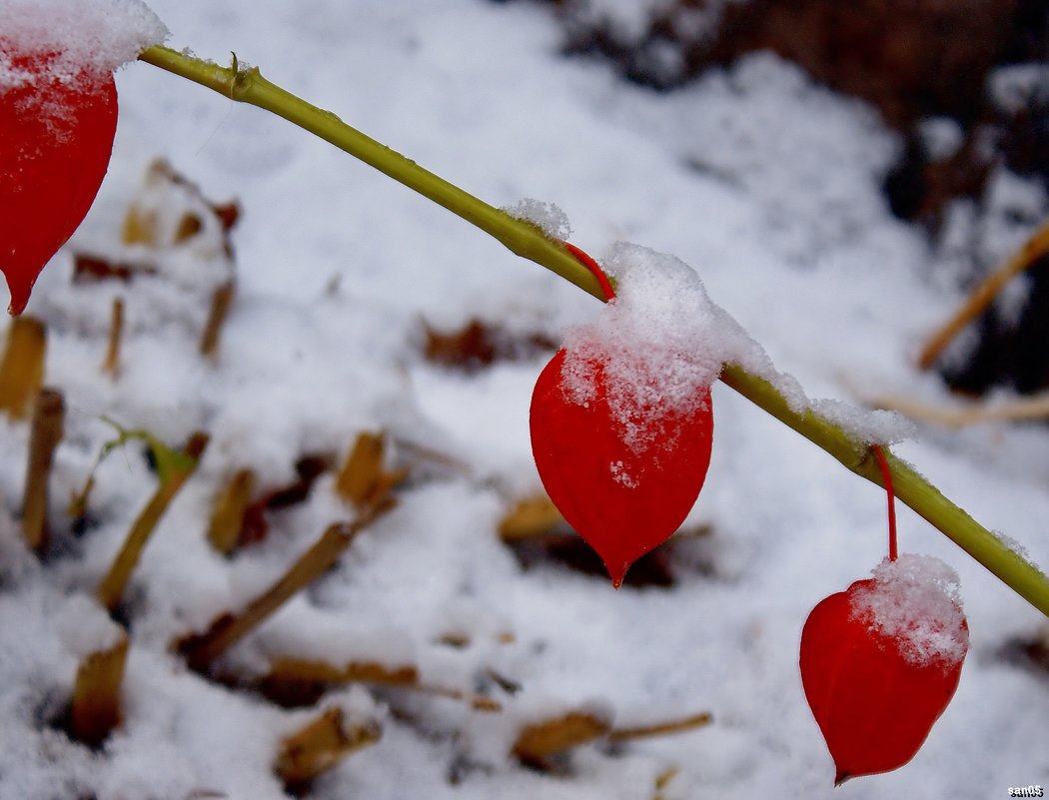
Input: Tell me the distance between the camera and the green stem at (x=378, y=157).
Output: 0.326 m
Input: Does the red seed pod at (x=616, y=462) fit in 0.073 m of space side to side?
Output: Yes
Input: How far would I have to move to get from the green stem at (x=378, y=157) to the red seed pod at (x=616, y=462) in a straight line?
Output: 0.090 m
Input: How far away from the viewer does the red seed pod at (x=616, y=462) sit?
Output: 0.307 m
Input: What is the distance between the camera and the dry twig at (x=273, y=596)?
Output: 0.454 m
Input: how long is the brown twig on snow at (x=372, y=673)
Output: 0.079 m
